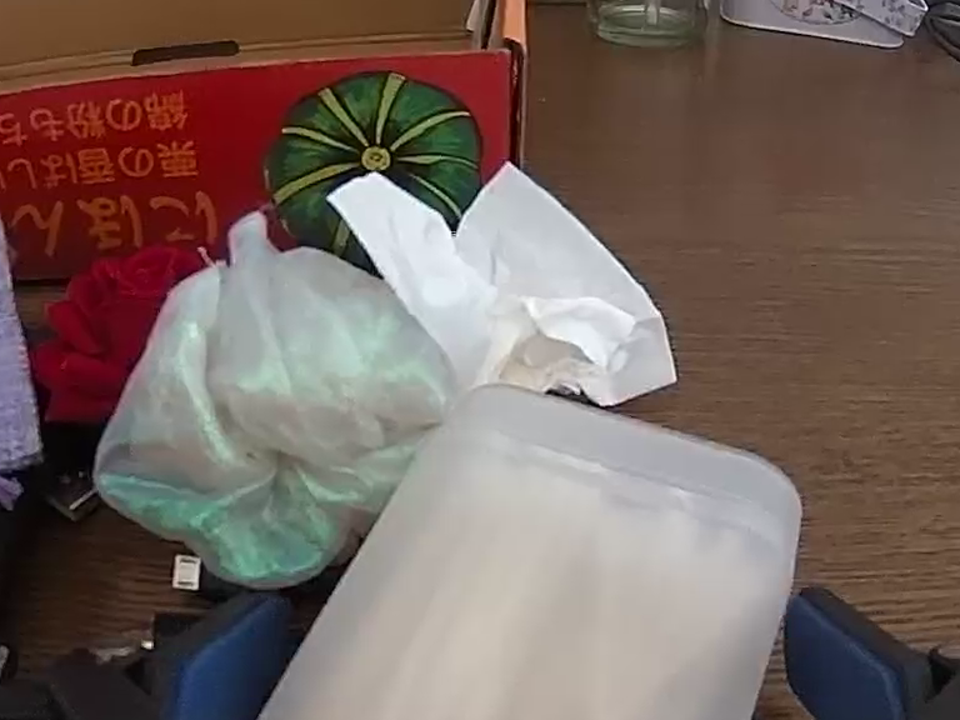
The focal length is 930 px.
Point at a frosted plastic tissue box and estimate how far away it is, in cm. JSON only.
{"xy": [538, 654], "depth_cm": 12.2}
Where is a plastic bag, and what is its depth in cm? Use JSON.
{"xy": [280, 400], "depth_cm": 14.5}
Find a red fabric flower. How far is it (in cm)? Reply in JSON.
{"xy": [106, 315], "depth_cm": 18.9}
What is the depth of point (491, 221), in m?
0.190
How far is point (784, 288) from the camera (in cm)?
27.0
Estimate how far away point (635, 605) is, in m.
0.128
